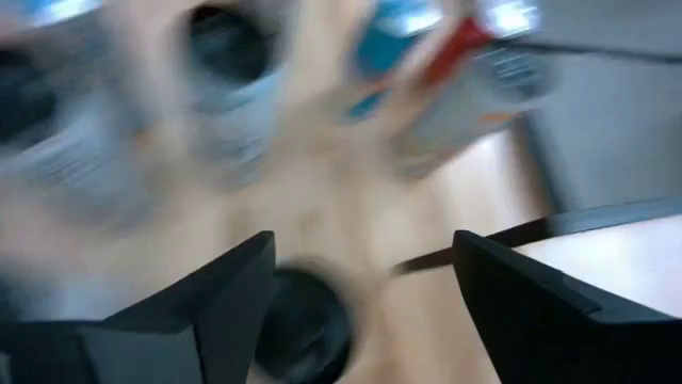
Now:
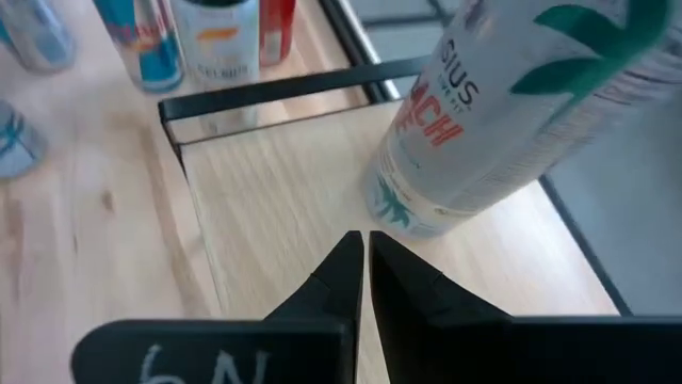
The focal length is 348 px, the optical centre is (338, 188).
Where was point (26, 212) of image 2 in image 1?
[247, 223]
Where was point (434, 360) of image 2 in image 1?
on the gripper
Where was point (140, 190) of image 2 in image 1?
[338, 217]
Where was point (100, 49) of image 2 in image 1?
[301, 69]
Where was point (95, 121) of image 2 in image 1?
[299, 141]
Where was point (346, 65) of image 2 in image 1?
hidden
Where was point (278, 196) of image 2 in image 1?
hidden
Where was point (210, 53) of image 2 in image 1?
[476, 128]
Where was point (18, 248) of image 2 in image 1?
hidden
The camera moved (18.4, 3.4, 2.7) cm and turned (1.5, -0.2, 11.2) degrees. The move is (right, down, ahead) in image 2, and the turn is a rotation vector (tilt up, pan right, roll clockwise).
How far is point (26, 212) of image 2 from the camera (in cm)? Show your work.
Same point in image 1: (247, 223)
Lens distortion: small
Corrected for the turn = (247, 223) rotated by (-1.5, 0.2, -11.2) degrees = (257, 249)
Disparity in x = 257 - 26 = 231 px
Pixels from centre = 257 - 338 = -81 px
Depth = (focal length × move right - pixels from centre × move ahead) / disparity = (348 × 18.4 - (-81) × 2.7) / 231 = (6403.2 - (-218.7)) / 231 = 6621.9 / 231 = 28.7 cm
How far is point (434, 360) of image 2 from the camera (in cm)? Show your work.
Same point in image 1: it moves with the camera, so can't triangulate
Depth ≈ 5.5 cm
